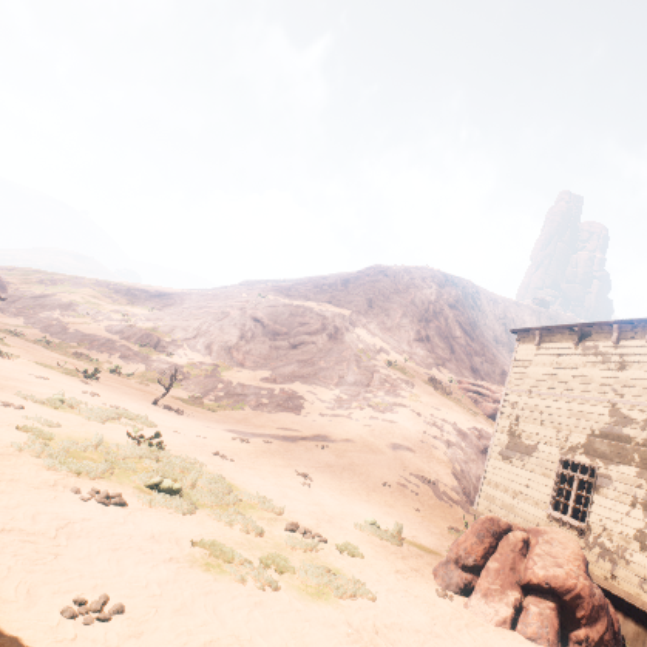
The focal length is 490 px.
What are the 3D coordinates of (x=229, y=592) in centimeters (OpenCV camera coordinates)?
(-117, 345, 695)

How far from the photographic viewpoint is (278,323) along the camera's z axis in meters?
44.4

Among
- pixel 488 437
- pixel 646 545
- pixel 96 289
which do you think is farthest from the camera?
pixel 96 289

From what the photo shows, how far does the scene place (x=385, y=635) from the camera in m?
7.18

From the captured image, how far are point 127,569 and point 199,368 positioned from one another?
3047 centimetres

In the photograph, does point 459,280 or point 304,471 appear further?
point 459,280

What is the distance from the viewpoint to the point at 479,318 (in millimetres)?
67970

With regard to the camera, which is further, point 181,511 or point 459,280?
point 459,280

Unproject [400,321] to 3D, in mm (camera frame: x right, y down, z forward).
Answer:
(8565, -225, 53023)

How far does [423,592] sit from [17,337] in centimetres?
3161

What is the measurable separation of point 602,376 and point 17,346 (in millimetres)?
27679

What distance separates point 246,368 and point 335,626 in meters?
34.8

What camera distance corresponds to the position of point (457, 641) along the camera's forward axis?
781 cm

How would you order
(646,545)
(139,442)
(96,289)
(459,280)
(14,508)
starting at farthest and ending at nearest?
1. (459,280)
2. (96,289)
3. (139,442)
4. (646,545)
5. (14,508)

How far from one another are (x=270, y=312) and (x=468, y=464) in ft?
78.4

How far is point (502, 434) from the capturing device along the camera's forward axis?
53.2 ft

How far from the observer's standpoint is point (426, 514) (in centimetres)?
1887

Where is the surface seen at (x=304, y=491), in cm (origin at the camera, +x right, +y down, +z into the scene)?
(-45, 496, 1542)

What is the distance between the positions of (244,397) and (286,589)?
24.8 metres

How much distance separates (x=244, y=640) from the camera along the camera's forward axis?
583 cm

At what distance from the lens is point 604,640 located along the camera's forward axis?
8.98m

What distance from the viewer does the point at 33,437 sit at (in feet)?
34.1

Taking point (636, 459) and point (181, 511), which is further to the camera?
point (636, 459)
